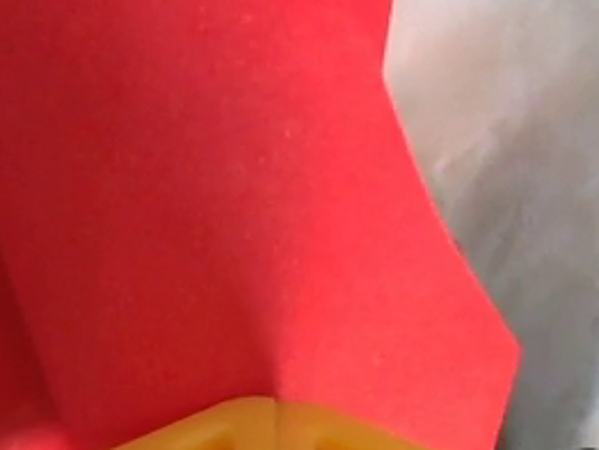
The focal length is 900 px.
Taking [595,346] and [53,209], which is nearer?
[53,209]

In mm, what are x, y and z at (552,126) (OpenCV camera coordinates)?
(43, -17, 154)

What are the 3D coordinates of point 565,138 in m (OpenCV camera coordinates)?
(0.047, -0.015, 0.159)

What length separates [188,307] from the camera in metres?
0.087

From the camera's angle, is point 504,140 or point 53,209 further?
point 504,140

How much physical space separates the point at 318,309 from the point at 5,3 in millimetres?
43

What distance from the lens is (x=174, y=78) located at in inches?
3.03

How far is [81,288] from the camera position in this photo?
0.085 m

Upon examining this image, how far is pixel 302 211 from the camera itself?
0.087m

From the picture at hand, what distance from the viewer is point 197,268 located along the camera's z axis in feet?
0.279

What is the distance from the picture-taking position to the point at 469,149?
139 millimetres

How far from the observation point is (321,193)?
0.088m

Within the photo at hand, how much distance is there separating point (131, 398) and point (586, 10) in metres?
0.103

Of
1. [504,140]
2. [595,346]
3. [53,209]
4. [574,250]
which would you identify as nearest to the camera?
[53,209]

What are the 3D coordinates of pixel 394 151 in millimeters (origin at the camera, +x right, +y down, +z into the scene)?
(10, -8, 92)

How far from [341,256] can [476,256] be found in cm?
6.4

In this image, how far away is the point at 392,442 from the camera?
0.083 meters

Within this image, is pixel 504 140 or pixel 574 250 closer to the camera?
pixel 504 140

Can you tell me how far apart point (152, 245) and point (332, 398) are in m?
0.028

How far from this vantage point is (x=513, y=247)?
15.8 cm

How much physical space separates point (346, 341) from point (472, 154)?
54 mm

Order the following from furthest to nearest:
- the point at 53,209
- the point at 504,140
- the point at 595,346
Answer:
the point at 595,346 > the point at 504,140 > the point at 53,209

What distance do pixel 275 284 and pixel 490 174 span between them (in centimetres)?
6.8
